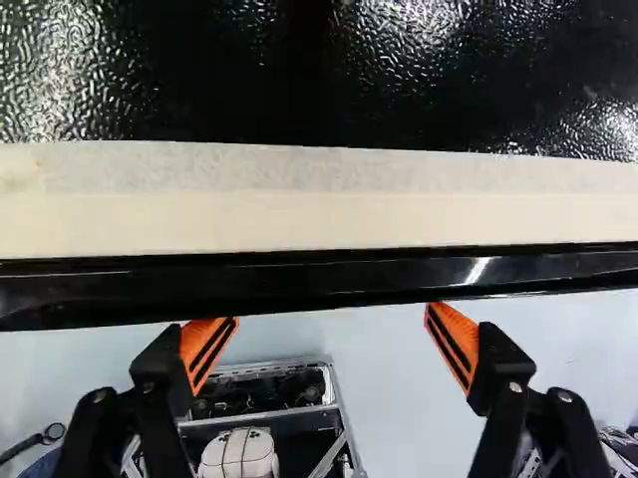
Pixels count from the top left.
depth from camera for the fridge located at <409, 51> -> Depth: 0.117 m.
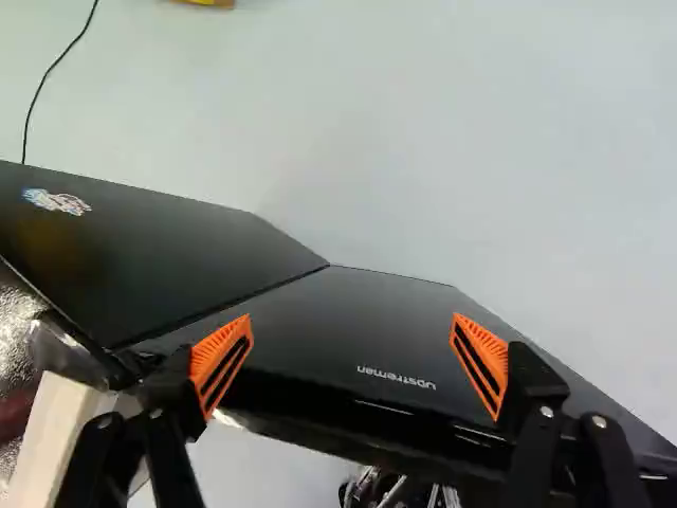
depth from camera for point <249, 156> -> Depth: 1.010 m.
